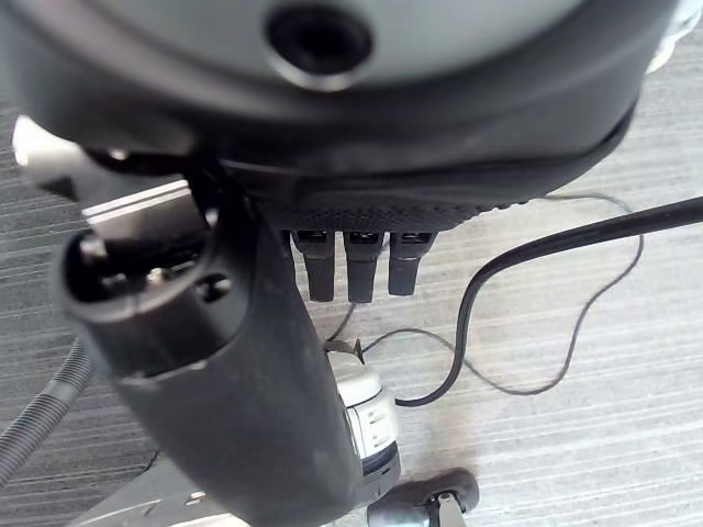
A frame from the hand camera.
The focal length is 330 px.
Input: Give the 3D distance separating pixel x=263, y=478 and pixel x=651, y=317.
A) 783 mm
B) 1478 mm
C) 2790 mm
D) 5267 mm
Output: A
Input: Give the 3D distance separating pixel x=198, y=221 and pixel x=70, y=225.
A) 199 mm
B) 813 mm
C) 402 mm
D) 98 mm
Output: B
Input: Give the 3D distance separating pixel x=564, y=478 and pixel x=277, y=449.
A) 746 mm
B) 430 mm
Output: A
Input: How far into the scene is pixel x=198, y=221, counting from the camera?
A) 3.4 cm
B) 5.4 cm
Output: B
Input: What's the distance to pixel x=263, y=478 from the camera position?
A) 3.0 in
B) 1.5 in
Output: A
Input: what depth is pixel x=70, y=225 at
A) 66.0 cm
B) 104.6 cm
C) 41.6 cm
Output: A
